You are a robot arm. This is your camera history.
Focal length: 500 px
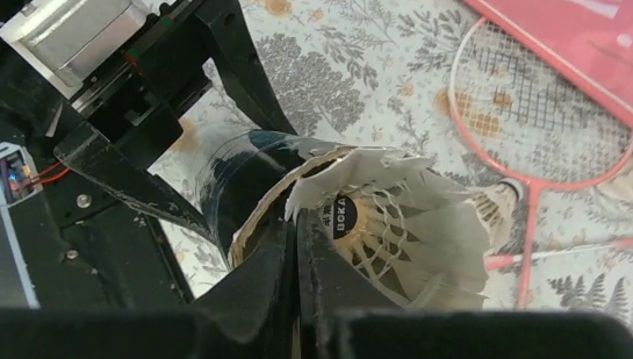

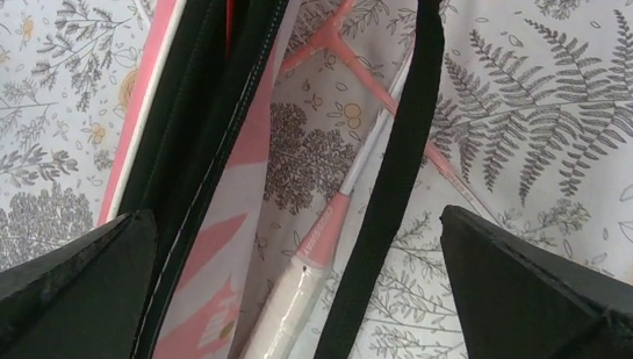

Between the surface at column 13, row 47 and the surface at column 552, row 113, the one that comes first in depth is the surface at column 552, row 113.
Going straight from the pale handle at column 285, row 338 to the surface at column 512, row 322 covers 24.1 cm.
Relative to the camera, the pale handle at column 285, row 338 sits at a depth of 32.4 cm.
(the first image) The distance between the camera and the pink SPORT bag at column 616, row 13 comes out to 56.3 cm.
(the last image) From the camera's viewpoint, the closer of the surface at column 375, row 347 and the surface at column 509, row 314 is the surface at column 509, row 314.
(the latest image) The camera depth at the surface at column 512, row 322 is 10.3 cm.
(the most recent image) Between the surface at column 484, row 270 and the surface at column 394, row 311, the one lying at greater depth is the surface at column 394, row 311.
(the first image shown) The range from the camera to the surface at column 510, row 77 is 55.4 cm.
